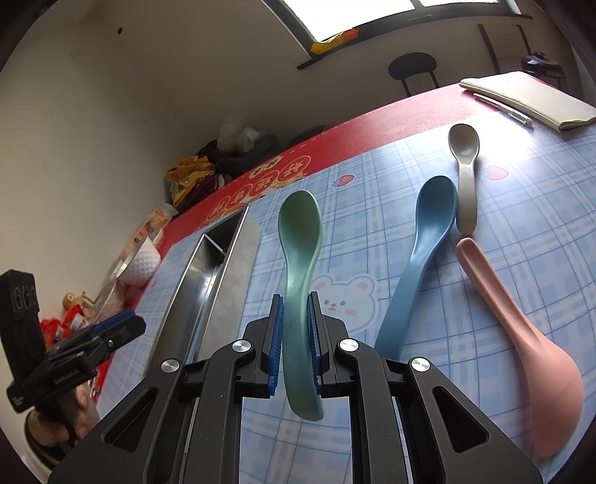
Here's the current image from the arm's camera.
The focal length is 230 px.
Q1. How far away from the viewer does the spot at column 278, row 136 sit? Answer in centimeters. Format: JSON
A1. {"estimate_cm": 118.3}

Q2. At what distance from the camera does the spot at column 399, row 120 appear? Answer in centimeters. Format: JSON
A2. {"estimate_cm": 31.1}

Q3. How far away from the viewer does the spot at column 310, row 149 sit? Answer in centimeters. Format: JSON
A3. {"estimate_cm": 43.5}

Q4. Where along the depth axis is the spot at column 140, row 95, counting from the camera? Answer in centimeters. Format: JSON
A4. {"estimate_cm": 92.0}

Q5. I need to know: is the spot at column 223, row 140 nearer the camera than the spot at column 273, row 282 is? Format: JSON
A5. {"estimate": false}

Q6. Depth of the spot at column 384, row 182 from the viewer? Answer in centimeters. Format: JSON
A6. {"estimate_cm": 22.6}

